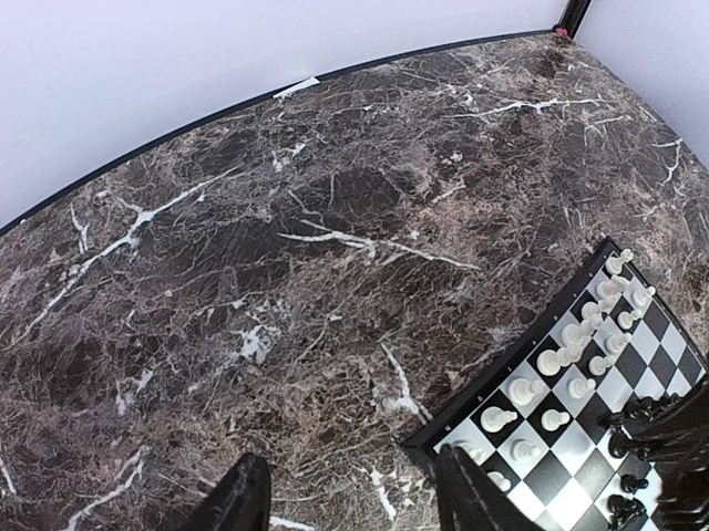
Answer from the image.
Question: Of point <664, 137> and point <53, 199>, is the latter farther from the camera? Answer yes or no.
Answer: No.

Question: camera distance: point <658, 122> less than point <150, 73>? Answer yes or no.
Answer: No.

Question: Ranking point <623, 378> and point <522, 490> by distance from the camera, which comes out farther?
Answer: Point <623, 378>.

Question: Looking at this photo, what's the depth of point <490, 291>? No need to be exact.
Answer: About 12 inches.

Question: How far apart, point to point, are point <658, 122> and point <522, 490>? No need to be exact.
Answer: About 24 inches.

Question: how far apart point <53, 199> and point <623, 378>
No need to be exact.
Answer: About 24 inches.

